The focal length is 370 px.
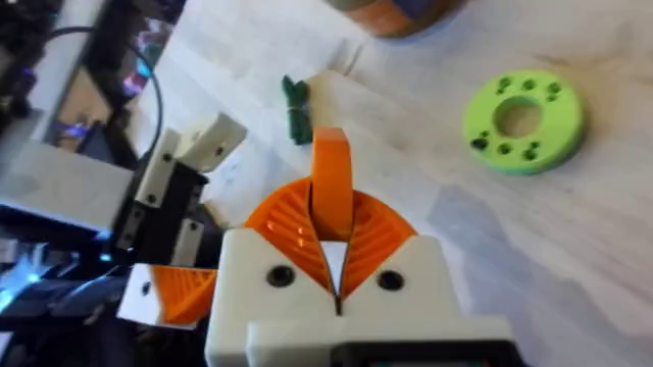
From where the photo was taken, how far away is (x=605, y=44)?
11.56 inches

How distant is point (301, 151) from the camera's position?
0.48 metres

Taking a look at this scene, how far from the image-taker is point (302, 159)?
477 millimetres

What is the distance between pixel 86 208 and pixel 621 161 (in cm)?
40.5

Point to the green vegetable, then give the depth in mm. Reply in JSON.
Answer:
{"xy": [297, 102], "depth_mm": 485}

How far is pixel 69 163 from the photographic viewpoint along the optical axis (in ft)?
0.98

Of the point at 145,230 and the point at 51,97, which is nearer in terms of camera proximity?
the point at 145,230

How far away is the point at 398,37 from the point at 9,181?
38.0cm

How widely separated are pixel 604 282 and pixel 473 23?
0.26 meters

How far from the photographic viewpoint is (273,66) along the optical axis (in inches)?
22.55

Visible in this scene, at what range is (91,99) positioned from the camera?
1477 millimetres

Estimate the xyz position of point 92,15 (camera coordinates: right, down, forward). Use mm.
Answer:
(-1150, -783, 1796)

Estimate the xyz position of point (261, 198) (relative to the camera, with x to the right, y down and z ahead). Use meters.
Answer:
(-0.095, 0.028, 0.511)

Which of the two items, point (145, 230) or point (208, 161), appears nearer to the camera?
point (145, 230)

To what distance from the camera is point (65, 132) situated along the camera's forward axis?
160.2 cm

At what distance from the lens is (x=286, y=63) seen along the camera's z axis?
1.815 ft

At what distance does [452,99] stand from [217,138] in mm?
224
